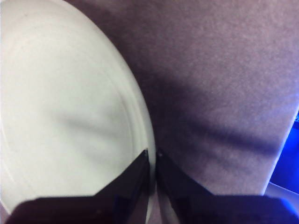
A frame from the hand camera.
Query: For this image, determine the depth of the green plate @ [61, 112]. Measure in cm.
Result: 17.0 centimeters
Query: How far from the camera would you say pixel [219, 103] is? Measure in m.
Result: 0.135 meters
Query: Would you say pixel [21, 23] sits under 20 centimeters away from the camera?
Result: Yes
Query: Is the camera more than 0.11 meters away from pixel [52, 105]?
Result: Yes
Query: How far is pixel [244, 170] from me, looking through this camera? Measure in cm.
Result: 13.4 centimeters
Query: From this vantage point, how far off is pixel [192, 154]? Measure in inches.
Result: 5.7 inches
